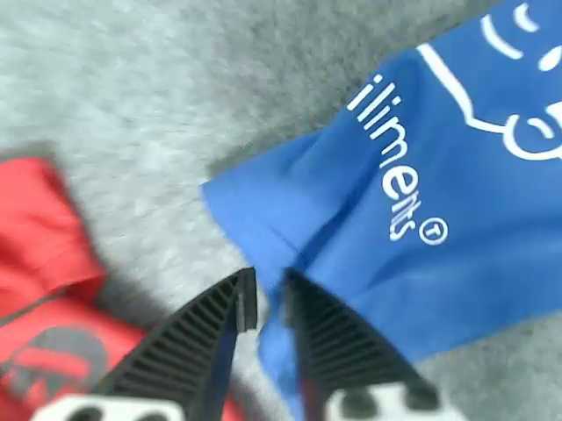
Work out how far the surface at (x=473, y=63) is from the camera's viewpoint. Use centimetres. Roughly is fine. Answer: About 17 centimetres.
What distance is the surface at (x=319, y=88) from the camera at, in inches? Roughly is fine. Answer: The surface at (x=319, y=88) sits about 7 inches away.
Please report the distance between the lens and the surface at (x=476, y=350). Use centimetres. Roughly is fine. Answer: About 21 centimetres from the camera.
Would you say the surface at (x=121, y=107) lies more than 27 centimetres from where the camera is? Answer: no
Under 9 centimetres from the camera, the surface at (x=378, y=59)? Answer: no
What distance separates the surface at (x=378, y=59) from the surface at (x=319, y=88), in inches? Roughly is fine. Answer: ~1 inch
